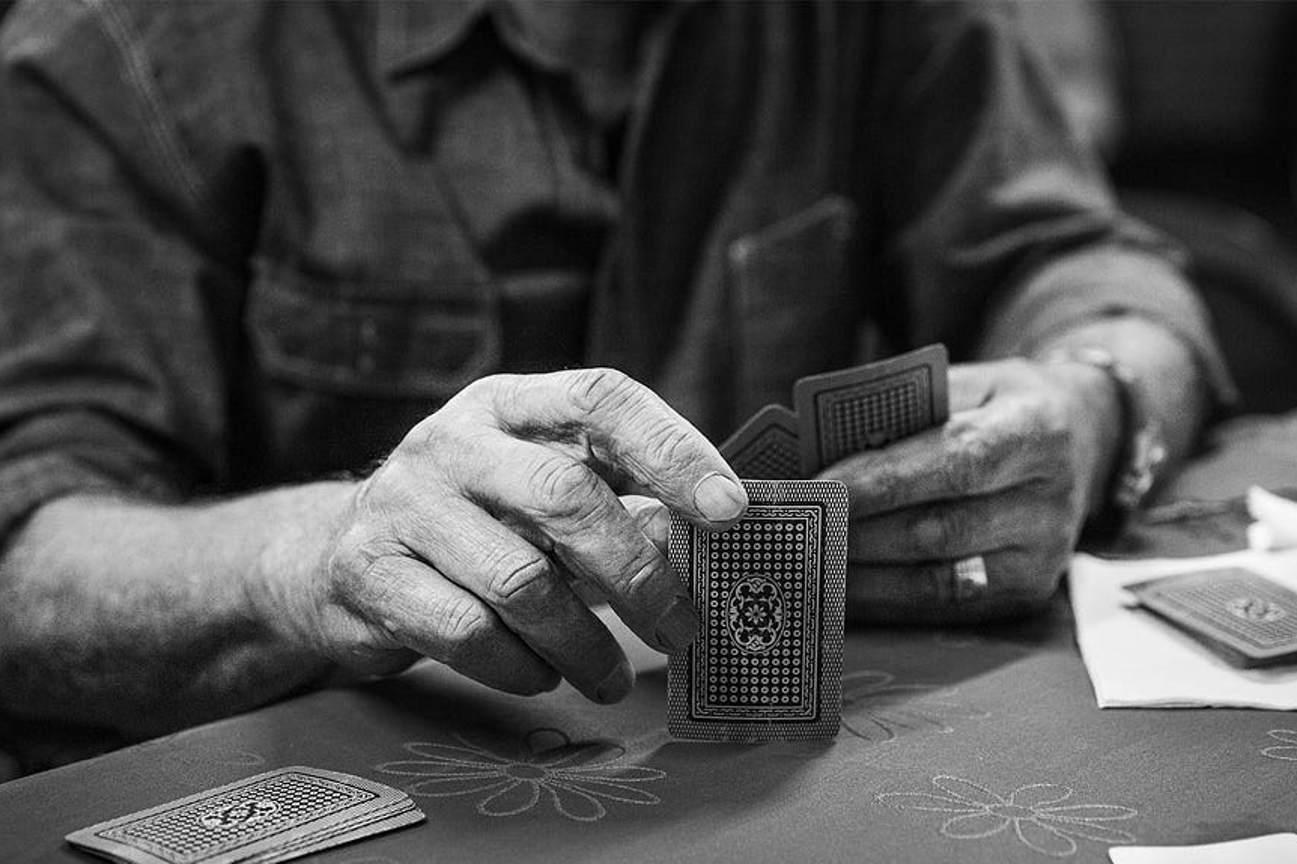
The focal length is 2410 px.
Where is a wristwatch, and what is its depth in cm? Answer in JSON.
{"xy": [1133, 438], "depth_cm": 106.4}
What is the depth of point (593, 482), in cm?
80.3
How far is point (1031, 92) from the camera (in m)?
1.343
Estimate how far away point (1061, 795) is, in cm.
77.5
